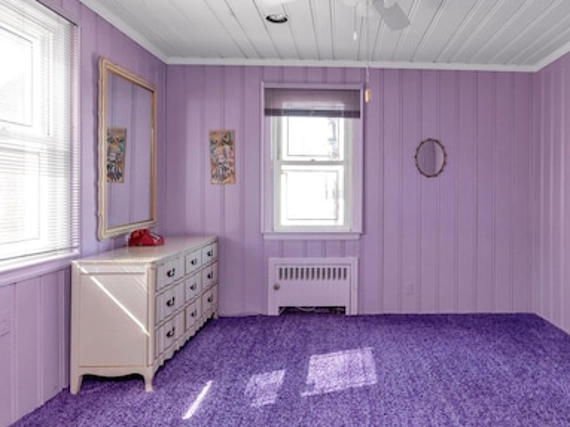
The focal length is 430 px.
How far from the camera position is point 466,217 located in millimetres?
3943

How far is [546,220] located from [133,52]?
12.5 feet

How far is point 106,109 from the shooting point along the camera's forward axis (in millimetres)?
3178

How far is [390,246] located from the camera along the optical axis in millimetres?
4062

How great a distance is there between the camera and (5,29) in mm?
2344

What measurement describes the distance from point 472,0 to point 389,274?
251cm

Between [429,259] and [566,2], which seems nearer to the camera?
[566,2]

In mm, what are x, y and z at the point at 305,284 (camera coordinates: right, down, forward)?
(227, 670, 4153)

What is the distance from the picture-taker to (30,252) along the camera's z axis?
2593 millimetres

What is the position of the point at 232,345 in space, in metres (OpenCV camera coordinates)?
(-0.36, 1.00, 3.45)

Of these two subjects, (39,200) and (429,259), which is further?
(429,259)

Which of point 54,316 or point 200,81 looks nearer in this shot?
point 54,316

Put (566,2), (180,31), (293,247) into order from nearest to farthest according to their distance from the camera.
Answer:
(566,2) < (180,31) < (293,247)

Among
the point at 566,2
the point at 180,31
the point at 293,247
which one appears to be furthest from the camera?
the point at 293,247

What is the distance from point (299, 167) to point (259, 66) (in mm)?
1037

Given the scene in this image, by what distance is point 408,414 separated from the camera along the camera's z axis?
228 centimetres

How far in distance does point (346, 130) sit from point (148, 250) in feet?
6.78

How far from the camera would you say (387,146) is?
4024mm

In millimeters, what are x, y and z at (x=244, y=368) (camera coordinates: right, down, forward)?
(-239, 1027, 3030)

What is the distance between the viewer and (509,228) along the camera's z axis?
3.91m

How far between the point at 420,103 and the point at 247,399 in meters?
2.94

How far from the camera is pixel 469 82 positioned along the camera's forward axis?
3.89 meters

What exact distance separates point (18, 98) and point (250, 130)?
2007mm
